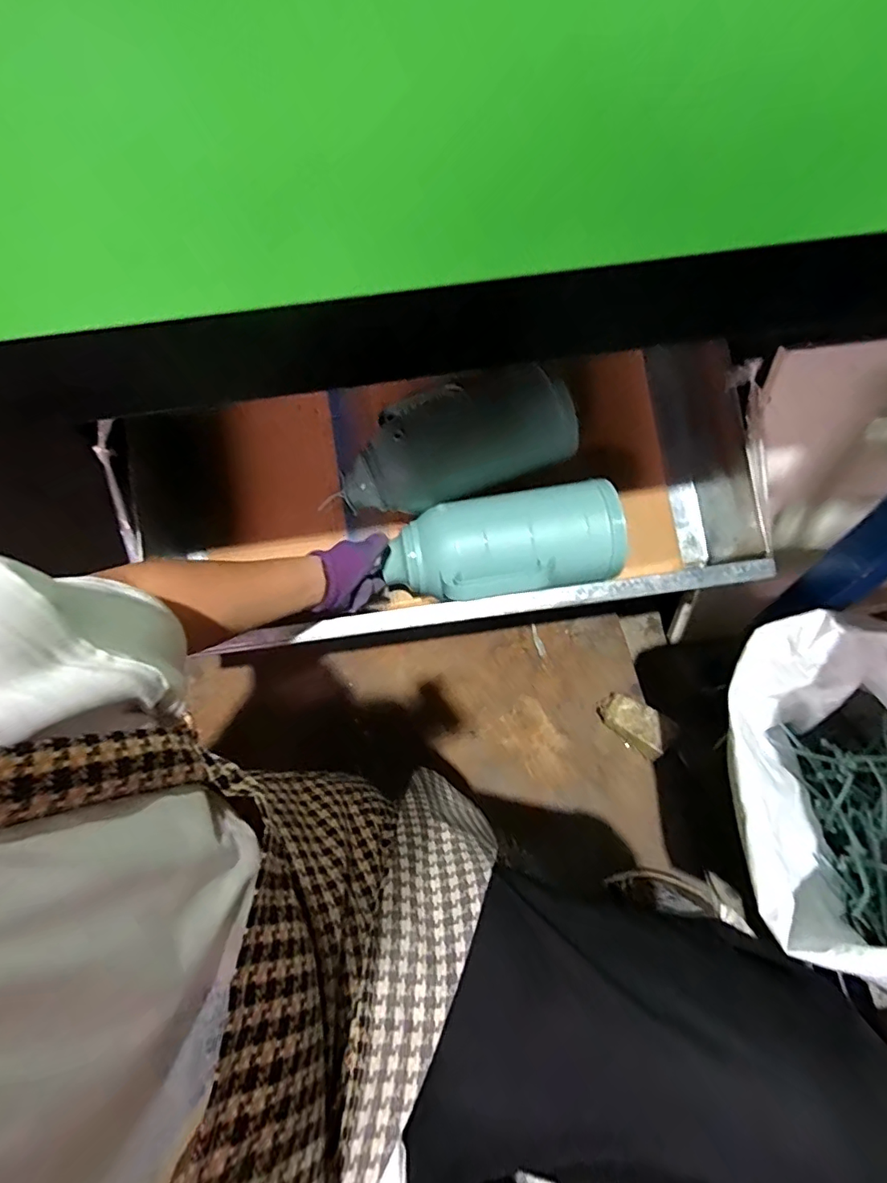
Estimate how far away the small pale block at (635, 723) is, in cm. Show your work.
Endpoints: (598, 704), (664, 750)
Physical span ≈ 13.5 cm
Apparent span = sqrt((664 - 598)^2 + (750 - 704)^2) = 80 px
Focal length ≈ 530 px
Distance = focal length * physical span / apparent span = 530 * 13.5 / 80 = 89.4 cm
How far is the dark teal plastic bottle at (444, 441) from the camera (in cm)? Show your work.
Endpoints: (338, 494), (575, 406)
Physical span ≈ 38.5 cm
Apparent span = sqrt((575 - 338)^2 + (494 - 406)^2) = 253 px
Distance = focal length * physical span / apparent span = 530 * 38.5 / 253 = 80.7 cm
